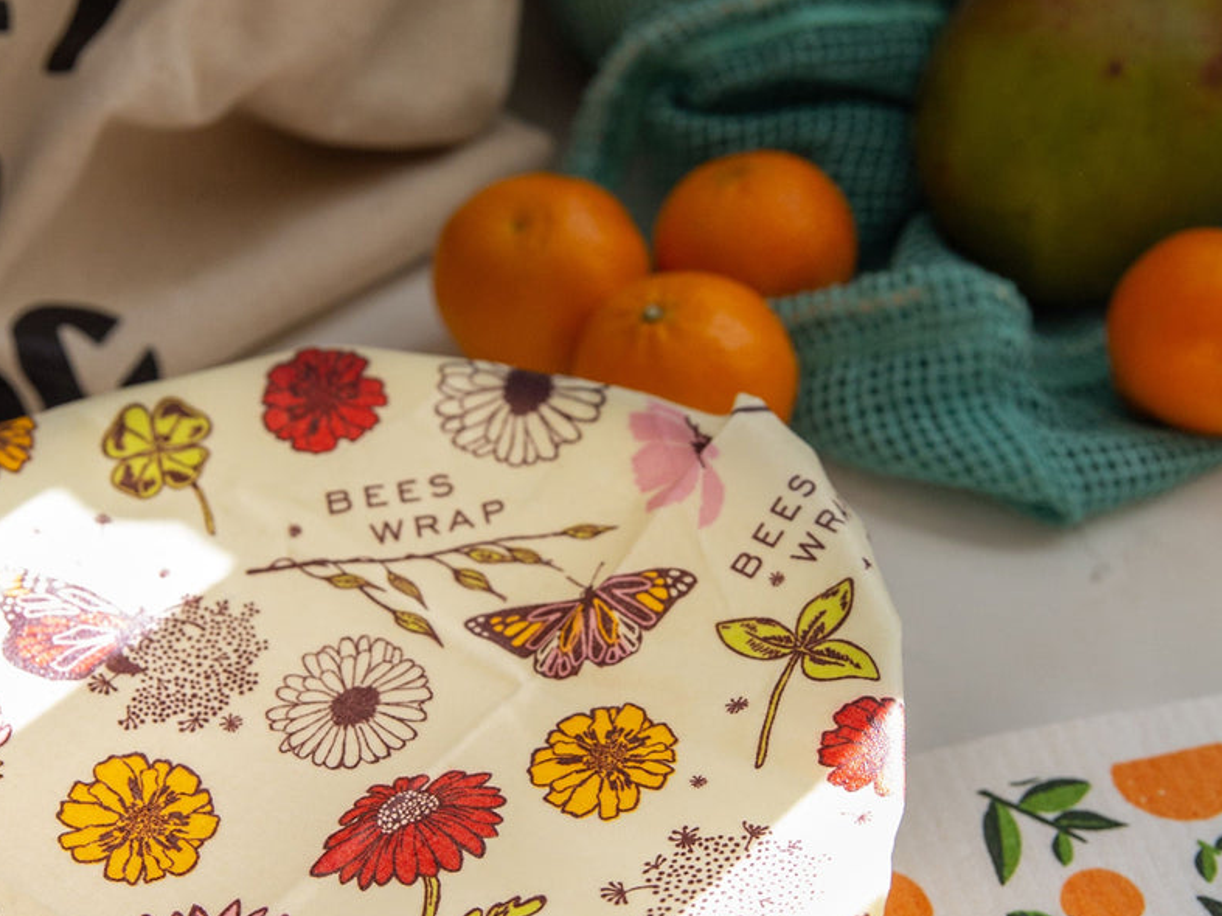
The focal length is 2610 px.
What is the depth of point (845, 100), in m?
0.723
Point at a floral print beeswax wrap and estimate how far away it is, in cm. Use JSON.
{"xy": [312, 803], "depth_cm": 54.1}
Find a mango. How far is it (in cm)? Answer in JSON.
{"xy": [1101, 100], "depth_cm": 65.0}
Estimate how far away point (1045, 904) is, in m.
0.569
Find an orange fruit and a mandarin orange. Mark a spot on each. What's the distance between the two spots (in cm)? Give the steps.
Orange fruit: pixel (691, 343), depth ≈ 62.4 cm
Mandarin orange: pixel (531, 267), depth ≈ 65.7 cm
Gap in the image plane ≈ 4.5 cm
Depth gap = 65.7 - 62.4 = 3.3 cm
Straight-line distance = √(gap in the image plane² + depth gap²) = √(4.5² + 3.3²) = 5.6 cm
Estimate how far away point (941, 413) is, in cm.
65.5
